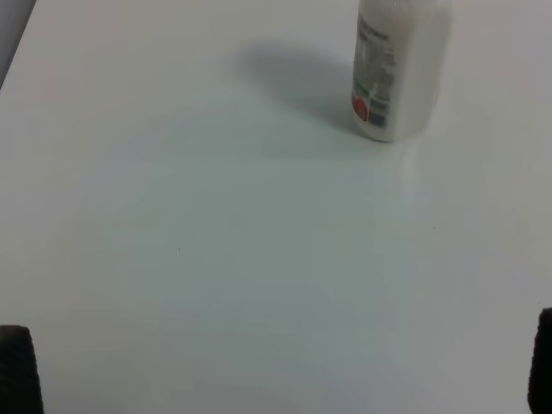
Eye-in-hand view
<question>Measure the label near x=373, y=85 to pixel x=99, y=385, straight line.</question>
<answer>9.6 inches.</answer>
